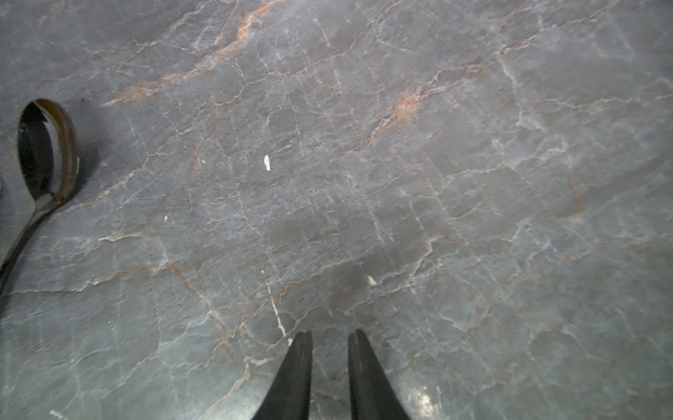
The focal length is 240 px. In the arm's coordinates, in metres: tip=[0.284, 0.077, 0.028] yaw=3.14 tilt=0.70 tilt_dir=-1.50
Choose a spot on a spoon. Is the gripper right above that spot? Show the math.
Spoon: pixel (57, 156)
Where the gripper would land: (334, 330)
Offset right in the picture ≈ -0.146 m
Offset up in the picture ≈ 0.081 m
Picture right, in the arm's axes = (cos(yaw), sin(yaw)) = (cos(3.14), sin(3.14)) = (-1.000, 0.002)
Picture up, in the arm's axes = (-sin(yaw), cos(yaw)) = (-0.002, -1.000)
Move = offset right × picture right + offset up × picture up = -0.146 × (-1.000, 0.002) + 0.081 × (-0.002, -1.000) = (0.146, -0.081) m
Goal = tip + move = (0.284, 0.077) + (0.146, -0.081) = (0.430, -0.004) m
Distance to move = √(0.146² + (-0.081)²) = 0.167 m
Lined up (within 0.02 m)? 0.167 ≥ 0.02, so no
